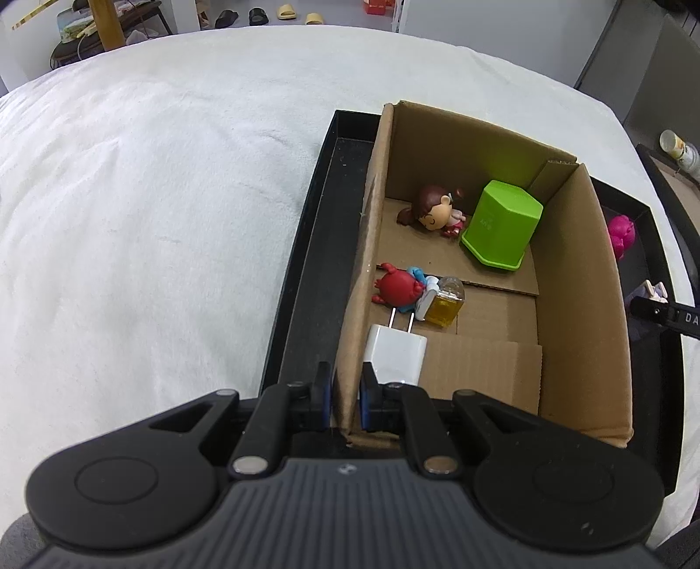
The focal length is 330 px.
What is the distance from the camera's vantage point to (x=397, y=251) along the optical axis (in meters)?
0.230

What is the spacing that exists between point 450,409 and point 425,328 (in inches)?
4.67

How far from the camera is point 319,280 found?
22.9 centimetres

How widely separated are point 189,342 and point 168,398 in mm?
43

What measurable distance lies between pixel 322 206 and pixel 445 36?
143.2 cm

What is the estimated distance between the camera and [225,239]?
0.781 ft

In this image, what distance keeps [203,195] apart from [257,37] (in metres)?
0.376

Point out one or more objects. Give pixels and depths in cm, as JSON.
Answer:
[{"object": "white cloth-covered table", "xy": [153, 197], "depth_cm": 25.6}, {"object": "green container", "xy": [501, 225], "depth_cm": 19.7}, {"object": "cardboard box", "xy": [362, 280], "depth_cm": 13.5}, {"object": "brown-haired doll", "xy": [432, 210], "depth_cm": 21.7}, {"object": "white charger", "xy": [396, 352], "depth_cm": 18.0}, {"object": "small yellow bottle", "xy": [444, 306], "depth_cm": 19.8}]

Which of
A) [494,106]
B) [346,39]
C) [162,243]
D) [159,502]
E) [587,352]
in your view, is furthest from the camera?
[346,39]

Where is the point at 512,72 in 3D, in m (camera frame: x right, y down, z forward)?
(0.288, -0.382, 0.412)

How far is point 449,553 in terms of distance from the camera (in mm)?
36

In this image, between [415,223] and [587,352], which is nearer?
[587,352]

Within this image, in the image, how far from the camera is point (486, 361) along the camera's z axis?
0.654 feet

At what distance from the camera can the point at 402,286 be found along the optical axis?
7.78 inches

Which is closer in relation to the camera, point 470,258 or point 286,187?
point 470,258

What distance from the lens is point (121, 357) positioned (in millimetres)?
198

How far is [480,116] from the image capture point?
0.342 metres

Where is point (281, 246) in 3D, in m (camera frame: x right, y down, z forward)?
(-0.049, -0.036, 0.239)
